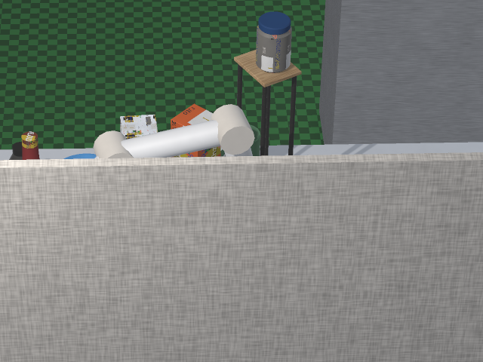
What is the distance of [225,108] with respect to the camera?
3.363m

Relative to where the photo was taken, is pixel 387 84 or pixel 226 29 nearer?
pixel 387 84

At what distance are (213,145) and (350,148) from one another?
1.801 ft

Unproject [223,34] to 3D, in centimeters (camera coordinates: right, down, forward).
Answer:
(-5.1, -42.2, 539.7)

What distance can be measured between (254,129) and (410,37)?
972 mm

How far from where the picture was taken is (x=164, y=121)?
506.0 centimetres

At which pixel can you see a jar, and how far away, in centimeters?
(273, 42), 344.2 centimeters

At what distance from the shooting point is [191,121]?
357.8 cm

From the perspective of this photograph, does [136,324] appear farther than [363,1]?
No

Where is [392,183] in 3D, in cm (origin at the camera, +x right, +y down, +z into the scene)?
(24.1, 0.4, 300.3)

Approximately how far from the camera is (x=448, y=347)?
3.235 meters

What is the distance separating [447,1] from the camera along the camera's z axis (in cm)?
453.3

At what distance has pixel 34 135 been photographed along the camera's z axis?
346.3cm

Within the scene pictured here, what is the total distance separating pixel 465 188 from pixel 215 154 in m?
0.740

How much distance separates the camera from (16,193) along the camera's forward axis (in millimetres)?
2973

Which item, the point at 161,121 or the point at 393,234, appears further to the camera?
the point at 161,121

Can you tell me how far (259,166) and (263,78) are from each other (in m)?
0.539

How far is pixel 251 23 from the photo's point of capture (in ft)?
17.870
